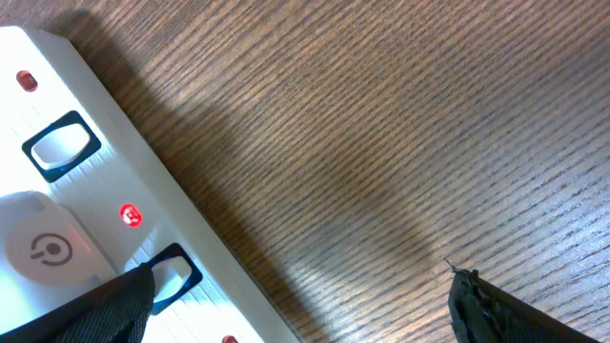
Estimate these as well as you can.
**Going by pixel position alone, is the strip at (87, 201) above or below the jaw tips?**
above

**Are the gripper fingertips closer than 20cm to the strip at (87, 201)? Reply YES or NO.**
YES

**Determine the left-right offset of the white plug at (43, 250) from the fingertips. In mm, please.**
left: 64mm

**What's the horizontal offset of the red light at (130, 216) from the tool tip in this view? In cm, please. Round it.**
left: 6cm

